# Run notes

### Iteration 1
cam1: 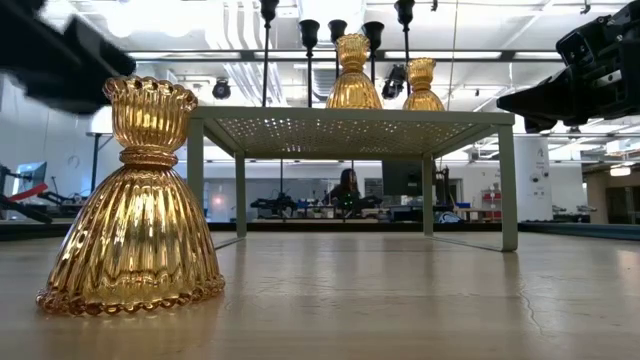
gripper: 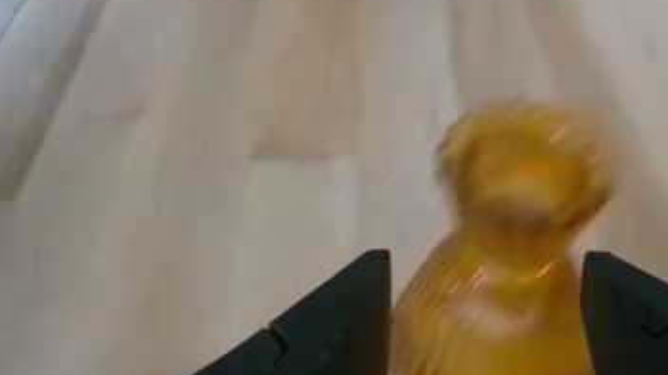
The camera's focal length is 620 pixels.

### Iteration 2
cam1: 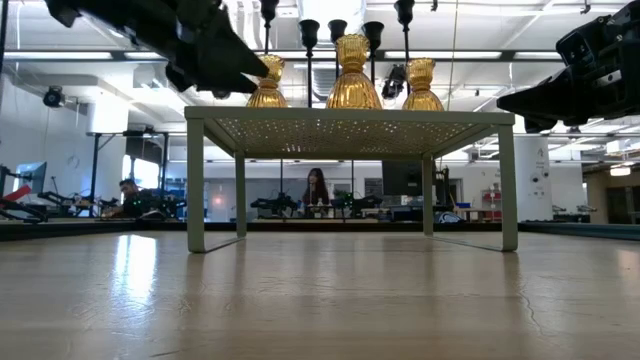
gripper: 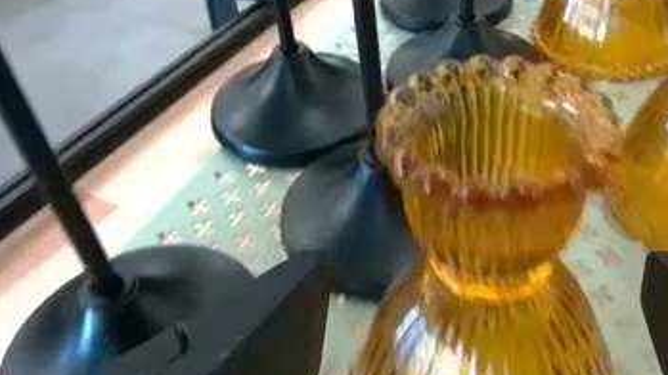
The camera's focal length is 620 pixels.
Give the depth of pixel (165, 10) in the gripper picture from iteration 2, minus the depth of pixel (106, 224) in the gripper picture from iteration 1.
236.1 centimeters
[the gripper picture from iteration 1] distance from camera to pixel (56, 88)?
30.2 centimeters
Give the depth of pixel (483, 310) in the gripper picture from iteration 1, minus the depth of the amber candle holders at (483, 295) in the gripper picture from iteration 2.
4.2 centimeters
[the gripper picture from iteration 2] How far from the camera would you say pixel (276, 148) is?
22.5 centimeters
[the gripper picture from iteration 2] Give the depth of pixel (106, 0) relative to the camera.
272.8 centimeters
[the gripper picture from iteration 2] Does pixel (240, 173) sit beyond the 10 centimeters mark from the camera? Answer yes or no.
yes
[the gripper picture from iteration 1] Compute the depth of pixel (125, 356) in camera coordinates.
21.0 centimeters
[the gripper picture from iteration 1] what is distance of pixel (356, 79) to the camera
28.2 centimeters
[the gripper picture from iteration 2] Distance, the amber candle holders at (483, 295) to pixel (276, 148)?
13.4 centimeters
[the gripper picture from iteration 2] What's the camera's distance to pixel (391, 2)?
29.5 centimeters
